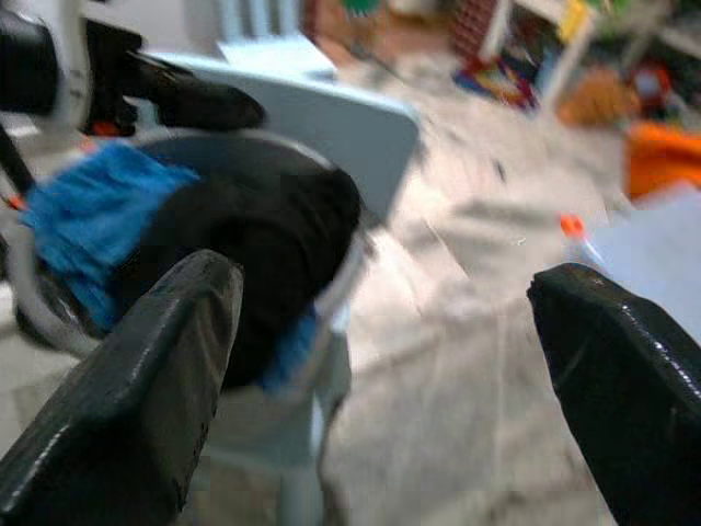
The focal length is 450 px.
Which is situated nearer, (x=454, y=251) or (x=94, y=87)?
(x=94, y=87)

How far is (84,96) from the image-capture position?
244 mm

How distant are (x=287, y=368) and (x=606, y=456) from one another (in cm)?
31.1

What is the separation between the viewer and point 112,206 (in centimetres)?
44.8

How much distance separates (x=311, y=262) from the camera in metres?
0.372

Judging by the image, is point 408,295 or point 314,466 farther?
point 408,295

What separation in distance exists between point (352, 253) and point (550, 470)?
0.714 meters

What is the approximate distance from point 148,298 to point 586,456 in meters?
0.084

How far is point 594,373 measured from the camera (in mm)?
77

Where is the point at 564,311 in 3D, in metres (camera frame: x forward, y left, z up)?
(0.086, -0.042, -0.010)

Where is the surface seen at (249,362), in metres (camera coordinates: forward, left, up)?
(0.331, 0.076, -0.076)

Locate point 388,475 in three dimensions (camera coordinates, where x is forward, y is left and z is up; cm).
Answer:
(83.6, -7.3, -40.7)

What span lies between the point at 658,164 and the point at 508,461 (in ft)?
2.414

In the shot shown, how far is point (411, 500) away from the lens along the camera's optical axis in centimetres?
81.3

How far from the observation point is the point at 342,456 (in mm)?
850

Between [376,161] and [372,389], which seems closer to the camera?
[376,161]

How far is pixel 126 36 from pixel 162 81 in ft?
0.118

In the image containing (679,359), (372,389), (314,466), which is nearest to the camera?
(679,359)

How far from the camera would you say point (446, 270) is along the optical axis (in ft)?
3.781

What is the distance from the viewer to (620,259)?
220 millimetres

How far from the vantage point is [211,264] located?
90 mm

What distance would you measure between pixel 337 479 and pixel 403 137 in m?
0.639

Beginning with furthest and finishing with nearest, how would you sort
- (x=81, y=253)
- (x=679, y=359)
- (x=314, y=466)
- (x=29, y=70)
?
(x=314, y=466), (x=81, y=253), (x=29, y=70), (x=679, y=359)
